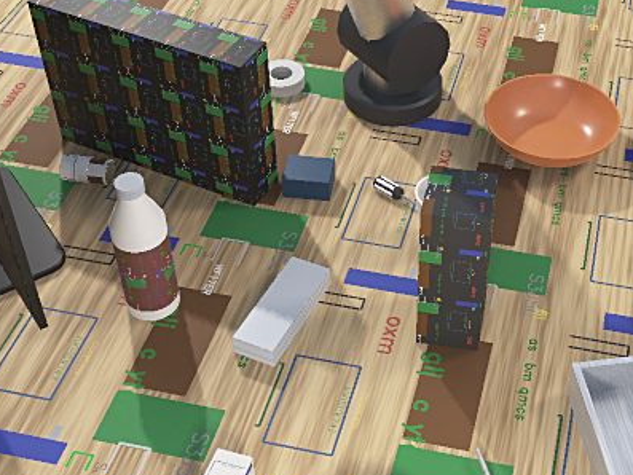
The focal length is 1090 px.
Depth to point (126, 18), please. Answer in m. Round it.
1.3 meters

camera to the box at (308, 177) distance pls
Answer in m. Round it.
1.4 meters

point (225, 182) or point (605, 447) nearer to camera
point (605, 447)

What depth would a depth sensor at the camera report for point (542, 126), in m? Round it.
1.5 meters

